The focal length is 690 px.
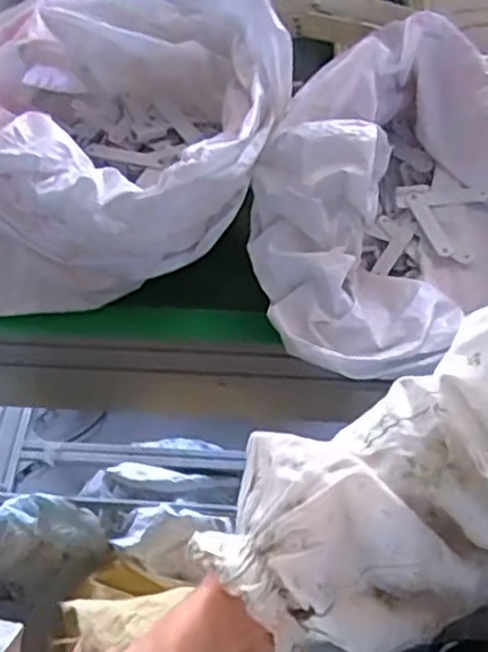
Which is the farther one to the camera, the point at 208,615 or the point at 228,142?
the point at 228,142

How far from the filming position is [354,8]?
819 mm

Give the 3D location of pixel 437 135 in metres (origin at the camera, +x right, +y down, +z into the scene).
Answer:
(0.212, -0.208, 0.769)

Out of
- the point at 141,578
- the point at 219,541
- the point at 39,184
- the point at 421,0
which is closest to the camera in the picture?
the point at 219,541

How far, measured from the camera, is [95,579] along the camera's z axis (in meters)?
1.263

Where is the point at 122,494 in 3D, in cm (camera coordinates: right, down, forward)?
(-24.0, 33.2, 132.9)

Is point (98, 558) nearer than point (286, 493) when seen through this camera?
No

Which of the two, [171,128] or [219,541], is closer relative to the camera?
[219,541]

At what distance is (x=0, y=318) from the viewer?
0.706 m

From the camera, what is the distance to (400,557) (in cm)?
31.5

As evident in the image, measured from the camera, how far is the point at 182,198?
605 mm

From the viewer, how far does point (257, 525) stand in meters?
0.308

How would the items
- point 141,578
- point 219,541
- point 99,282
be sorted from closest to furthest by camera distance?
point 219,541, point 99,282, point 141,578

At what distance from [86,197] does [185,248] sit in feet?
0.446

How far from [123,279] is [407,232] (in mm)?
306

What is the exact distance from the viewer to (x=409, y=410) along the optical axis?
349 millimetres

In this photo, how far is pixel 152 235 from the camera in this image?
63.5 cm

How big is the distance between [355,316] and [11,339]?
1.185ft

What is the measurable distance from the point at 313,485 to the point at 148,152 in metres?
0.542

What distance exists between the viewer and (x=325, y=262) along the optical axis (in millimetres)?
618

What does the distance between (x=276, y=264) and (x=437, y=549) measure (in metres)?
0.371

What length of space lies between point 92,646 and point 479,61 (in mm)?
978

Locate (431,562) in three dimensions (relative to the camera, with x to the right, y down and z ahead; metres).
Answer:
(0.088, 0.111, 0.319)
